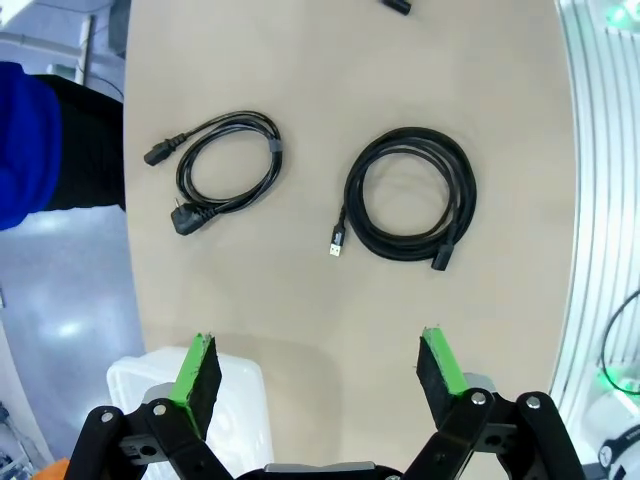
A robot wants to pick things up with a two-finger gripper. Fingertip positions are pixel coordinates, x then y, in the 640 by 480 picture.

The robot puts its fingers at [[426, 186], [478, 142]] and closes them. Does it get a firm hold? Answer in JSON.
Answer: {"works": true}

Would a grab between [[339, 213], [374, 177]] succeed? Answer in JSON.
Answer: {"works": false, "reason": "slips"}

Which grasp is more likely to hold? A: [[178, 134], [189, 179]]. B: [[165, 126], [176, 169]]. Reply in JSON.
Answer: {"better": "B", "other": "blocked"}

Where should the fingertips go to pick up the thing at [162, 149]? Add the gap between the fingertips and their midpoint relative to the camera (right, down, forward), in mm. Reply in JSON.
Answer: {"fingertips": [[163, 135], [175, 158]], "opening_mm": 39, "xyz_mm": [-201, -134, 444]}

